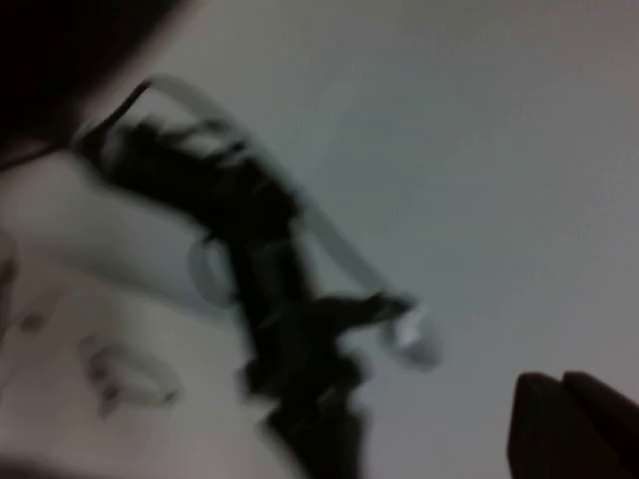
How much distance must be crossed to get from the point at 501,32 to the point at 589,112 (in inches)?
5.36

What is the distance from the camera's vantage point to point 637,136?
66.1 centimetres

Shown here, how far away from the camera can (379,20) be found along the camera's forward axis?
721 mm

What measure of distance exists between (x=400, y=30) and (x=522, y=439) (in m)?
0.681

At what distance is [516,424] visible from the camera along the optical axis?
0.116m

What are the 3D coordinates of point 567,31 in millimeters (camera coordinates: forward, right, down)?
(693, 283, -251)

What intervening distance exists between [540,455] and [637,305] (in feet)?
1.993

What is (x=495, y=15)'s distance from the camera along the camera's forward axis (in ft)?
2.328

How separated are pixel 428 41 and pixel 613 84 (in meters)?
0.210

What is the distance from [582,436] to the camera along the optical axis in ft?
0.297

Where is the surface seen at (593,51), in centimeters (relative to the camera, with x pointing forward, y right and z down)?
(68.4, 30.9, -22.6)

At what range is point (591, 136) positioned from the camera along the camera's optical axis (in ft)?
2.198

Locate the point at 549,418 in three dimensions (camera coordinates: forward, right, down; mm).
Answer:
(96, 37, 26)

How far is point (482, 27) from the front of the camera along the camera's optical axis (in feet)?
2.329

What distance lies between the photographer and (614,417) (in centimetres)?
9.6

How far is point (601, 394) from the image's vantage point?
0.343 feet

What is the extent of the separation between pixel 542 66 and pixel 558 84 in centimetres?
2.8
